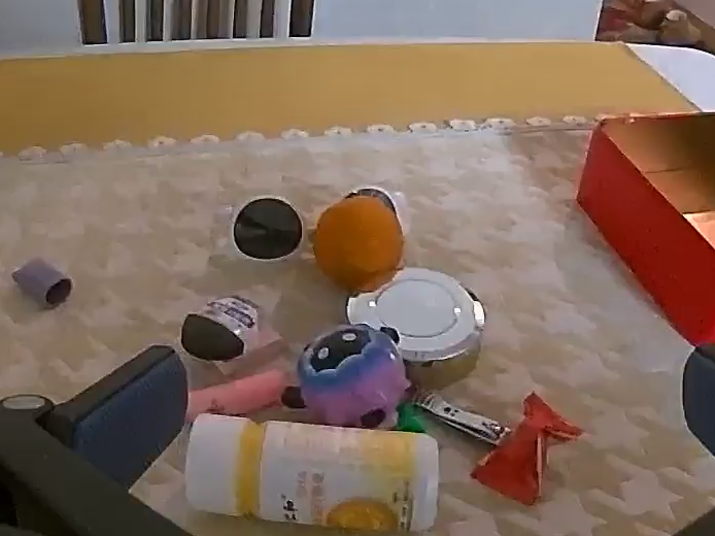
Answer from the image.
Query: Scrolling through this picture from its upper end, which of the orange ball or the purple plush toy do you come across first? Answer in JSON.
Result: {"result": "the orange ball"}
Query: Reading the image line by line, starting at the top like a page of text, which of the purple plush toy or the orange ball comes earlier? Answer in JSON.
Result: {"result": "the orange ball"}
